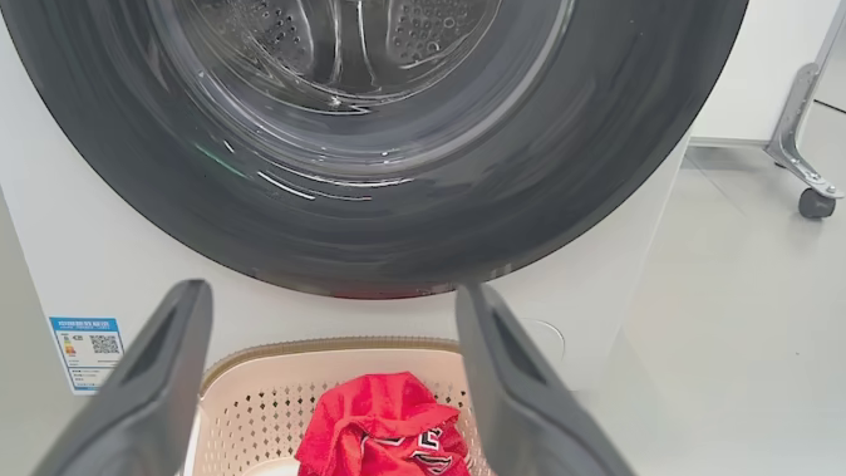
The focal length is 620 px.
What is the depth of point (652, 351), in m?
0.770
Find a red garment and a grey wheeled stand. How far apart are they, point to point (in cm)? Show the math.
Red garment: at (380, 450), depth ≈ 46.1 cm
Grey wheeled stand: at (816, 205), depth ≈ 104.7 cm
Gap across the image ≈ 81.8 cm
Depth gap = 104.7 − 46.1 = 58.6 cm
Total distance = √(gap across the image² + depth gap²) = √(81.8² + 58.6²) = 100.6 cm
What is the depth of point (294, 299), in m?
0.569
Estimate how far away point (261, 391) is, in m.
0.558
